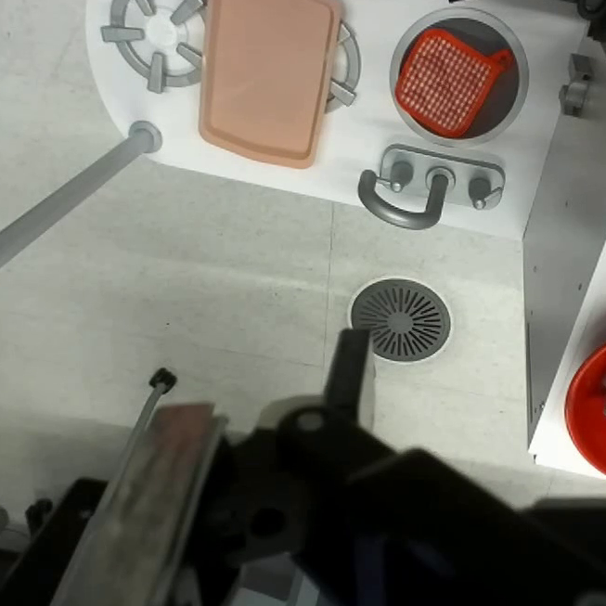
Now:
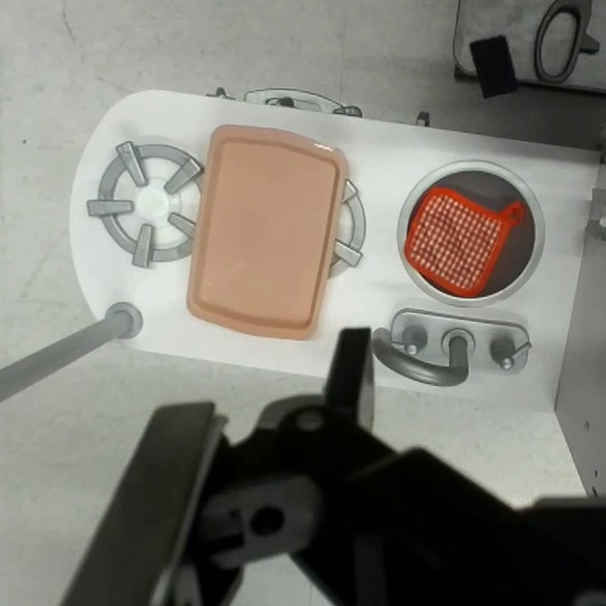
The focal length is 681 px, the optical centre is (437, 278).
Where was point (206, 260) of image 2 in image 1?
[214, 89]
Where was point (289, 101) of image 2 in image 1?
out of view
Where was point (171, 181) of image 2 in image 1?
[176, 12]
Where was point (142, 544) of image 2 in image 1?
on the gripper
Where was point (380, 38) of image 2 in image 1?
out of view
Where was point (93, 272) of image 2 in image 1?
[113, 93]
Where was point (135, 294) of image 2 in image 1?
[152, 114]
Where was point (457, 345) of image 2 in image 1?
[438, 183]
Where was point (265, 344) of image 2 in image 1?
[271, 167]
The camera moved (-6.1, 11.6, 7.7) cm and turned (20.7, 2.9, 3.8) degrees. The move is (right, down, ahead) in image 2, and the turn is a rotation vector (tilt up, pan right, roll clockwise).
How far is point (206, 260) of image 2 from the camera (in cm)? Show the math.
Match in image 1: (214, 89)
Lens distortion: small
Corrected for the turn = (214, 89) rotated by (-20.7, -2.9, -3.8) degrees = (178, 355)
Shift in y = 355 - 260 = 95 px
Pixels from centre = 355 - 278 = 77 px
Depth = (focal length * move down - pixels from centre * move ahead) / shift = (681 * 11.6 - 77 * 7.7) / 95 = (7899.6 - 592.9) / 95 = 7306.7 / 95 = 76.9 cm
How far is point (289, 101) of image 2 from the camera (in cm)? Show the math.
Match in image 1: out of view, so can't triangulate
Estimated depth ≈ 81.4 cm
